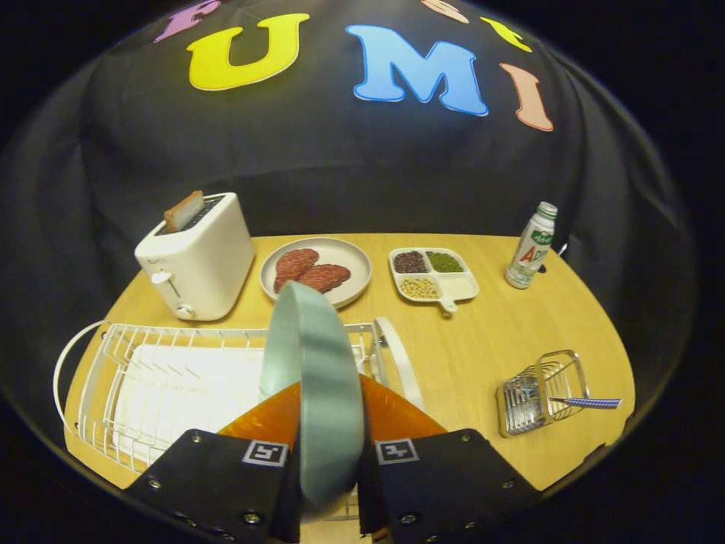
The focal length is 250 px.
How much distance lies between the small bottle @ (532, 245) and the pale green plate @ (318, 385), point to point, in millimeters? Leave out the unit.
472
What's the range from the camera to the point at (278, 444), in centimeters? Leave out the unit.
6.0
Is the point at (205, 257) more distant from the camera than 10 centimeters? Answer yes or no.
Yes.
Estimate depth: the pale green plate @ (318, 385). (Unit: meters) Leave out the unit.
0.085
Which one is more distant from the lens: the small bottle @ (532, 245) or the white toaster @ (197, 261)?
small bottle
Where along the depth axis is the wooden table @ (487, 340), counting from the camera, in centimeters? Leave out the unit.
34.5
